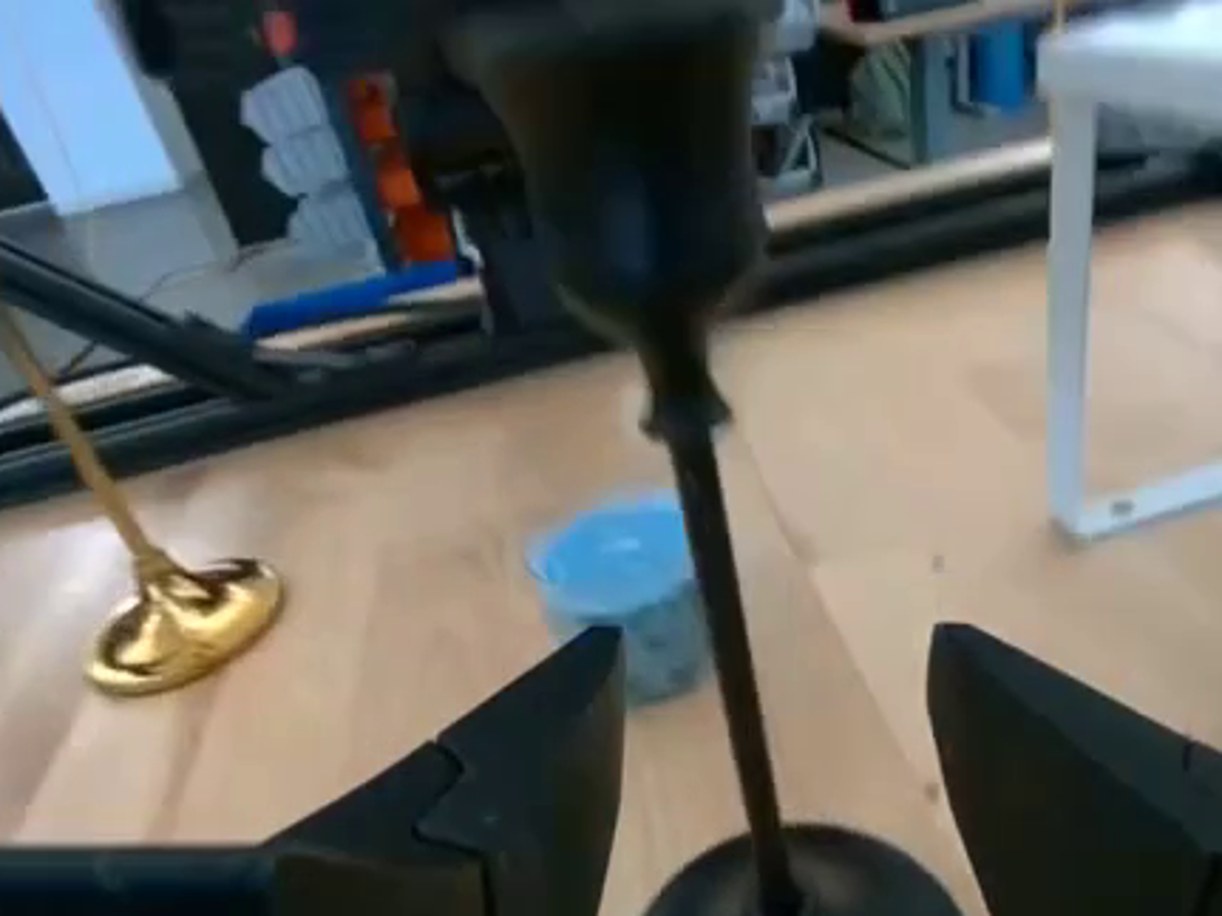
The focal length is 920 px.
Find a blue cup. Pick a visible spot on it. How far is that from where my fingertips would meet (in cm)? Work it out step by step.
Where the fingertips would meet: pixel (774, 657), depth: about 10.9 cm
Blue cup: pixel (611, 565), depth: about 24.3 cm
Forward = object depth - fingertip depth = 24.3 - 10.9 = 13.4 cm
Right of the fingertips: about -3.0 cm
Down from the fingertips: about -0.1 cm
Straight-line distance = sqrt(forward^2 + right^2 + down^2) = sqrt(13.4^2 + (-3.0)^2 + (-0.1)^2) = 13.7 cm
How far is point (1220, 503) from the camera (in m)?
0.27
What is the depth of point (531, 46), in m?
0.08
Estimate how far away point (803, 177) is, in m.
2.02
